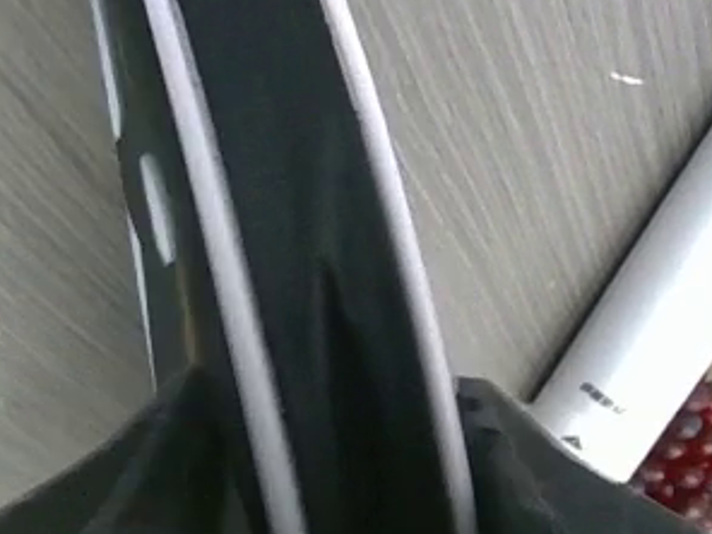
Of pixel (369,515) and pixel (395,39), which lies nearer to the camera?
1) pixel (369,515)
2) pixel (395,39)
1)
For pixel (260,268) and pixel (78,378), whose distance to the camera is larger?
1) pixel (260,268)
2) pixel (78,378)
2)
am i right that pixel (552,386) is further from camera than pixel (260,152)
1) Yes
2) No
1)
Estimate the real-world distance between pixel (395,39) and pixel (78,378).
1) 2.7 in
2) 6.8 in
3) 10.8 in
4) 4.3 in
2)
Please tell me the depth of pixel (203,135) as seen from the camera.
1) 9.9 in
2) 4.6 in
2)
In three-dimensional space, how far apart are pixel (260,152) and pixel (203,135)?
0.3 in
